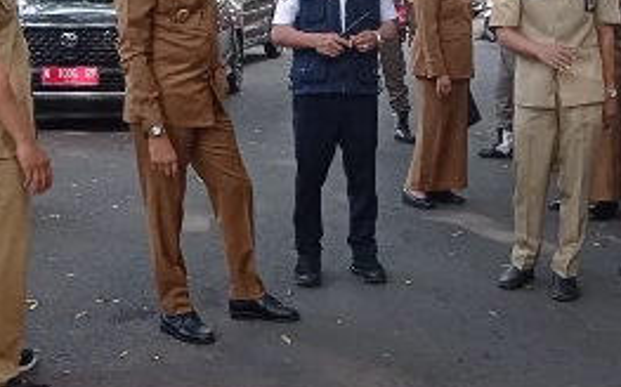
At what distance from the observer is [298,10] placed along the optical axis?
211 inches

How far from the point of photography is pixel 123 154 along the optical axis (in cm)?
905

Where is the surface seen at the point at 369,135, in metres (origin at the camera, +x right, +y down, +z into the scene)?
(0.27, -0.27, 5.44)

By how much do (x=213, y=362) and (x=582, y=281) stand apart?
2.05 meters

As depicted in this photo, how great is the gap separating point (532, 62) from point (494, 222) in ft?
5.67

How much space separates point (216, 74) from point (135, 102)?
14.3 inches

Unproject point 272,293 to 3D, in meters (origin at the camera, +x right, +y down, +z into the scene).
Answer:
(-0.18, 0.47, 5.49)

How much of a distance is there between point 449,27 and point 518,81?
1.84m

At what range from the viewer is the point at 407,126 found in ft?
31.3

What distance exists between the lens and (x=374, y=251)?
18.7ft

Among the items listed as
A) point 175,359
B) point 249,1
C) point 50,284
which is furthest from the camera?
point 249,1

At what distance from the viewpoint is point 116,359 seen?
4633mm

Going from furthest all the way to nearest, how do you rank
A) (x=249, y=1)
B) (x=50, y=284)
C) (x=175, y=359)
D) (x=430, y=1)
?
(x=249, y=1)
(x=430, y=1)
(x=50, y=284)
(x=175, y=359)

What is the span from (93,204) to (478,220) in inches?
93.4

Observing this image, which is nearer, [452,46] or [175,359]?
[175,359]

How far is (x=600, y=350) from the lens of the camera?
4755 mm

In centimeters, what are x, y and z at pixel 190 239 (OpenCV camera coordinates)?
(-67, 25, 653)

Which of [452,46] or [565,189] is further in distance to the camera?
[452,46]

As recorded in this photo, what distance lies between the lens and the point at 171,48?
15.1 feet

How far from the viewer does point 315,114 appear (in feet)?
17.6

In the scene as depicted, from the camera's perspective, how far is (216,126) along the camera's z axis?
4.79m

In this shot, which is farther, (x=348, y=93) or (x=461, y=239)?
(x=461, y=239)

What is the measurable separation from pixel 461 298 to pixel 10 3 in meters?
2.55
